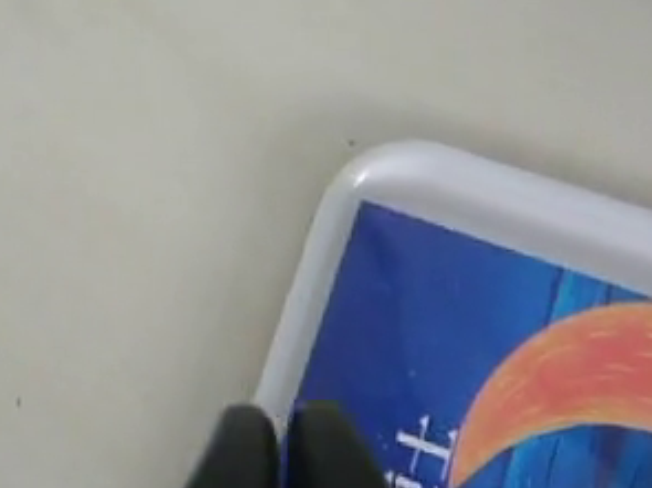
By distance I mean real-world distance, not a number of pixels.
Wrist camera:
How far are point column 414, row 228 and point column 270, row 102 from each other? Use a full sentence.
=> The segment joining point column 414, row 228 and point column 270, row 102 has a length of 2.7 in.
What depth would a depth sensor at the camera report for point column 226, row 133? Tell me briefly.
=> The depth of point column 226, row 133 is 14.9 in.
Depth of point column 248, row 257 from the viewer? Use a full sentence.
=> The range from the camera to point column 248, row 257 is 14.5 in.
Taking 8 in as the threshold, is point column 414, row 228 beyond it from the camera? Return a boolean.
=> true
Tell me how far into the scene point column 124, row 82 sits, measured from the camera. Use a full sentence.
=> In camera coordinates, point column 124, row 82 has a depth of 15.1 in.
